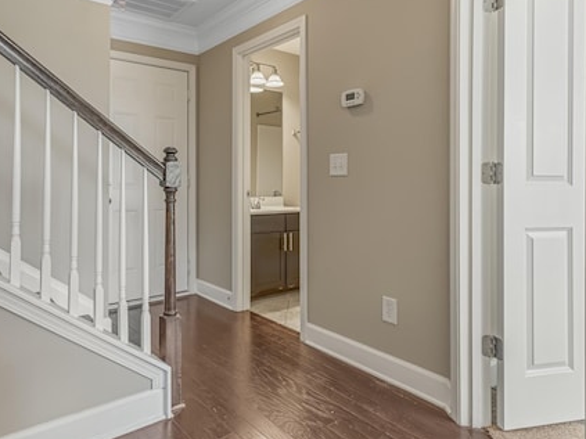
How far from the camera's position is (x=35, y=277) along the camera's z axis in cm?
213

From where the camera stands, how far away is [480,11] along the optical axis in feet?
6.17

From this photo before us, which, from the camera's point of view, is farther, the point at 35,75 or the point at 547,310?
the point at 547,310

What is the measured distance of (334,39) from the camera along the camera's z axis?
2.60m

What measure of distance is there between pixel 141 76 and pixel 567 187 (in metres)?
3.11

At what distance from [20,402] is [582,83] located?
2.62 m

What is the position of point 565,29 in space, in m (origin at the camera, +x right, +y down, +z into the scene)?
(1.15, -0.81, 1.91)

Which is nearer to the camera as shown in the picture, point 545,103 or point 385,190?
point 545,103

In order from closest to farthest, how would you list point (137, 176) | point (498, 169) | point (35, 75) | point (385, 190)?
1. point (35, 75)
2. point (498, 169)
3. point (385, 190)
4. point (137, 176)

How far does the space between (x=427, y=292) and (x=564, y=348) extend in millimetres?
575

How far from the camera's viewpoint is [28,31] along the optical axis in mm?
2228

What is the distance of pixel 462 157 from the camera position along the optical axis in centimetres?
193

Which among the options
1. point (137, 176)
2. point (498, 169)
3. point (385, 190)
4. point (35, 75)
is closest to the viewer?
point (35, 75)

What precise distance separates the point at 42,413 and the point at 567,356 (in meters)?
2.21

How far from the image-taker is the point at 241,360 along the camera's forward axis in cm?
256

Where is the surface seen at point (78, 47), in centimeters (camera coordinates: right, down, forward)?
(-136, -109, 242)

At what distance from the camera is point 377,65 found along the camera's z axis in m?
2.36

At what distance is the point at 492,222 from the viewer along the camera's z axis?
6.44 feet

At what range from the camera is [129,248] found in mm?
3418

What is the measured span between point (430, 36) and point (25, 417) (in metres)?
2.42

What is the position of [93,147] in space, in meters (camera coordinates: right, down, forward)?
(-1.28, -0.46, 2.50)

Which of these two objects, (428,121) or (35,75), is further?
(428,121)

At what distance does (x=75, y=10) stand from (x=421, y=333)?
9.04 feet
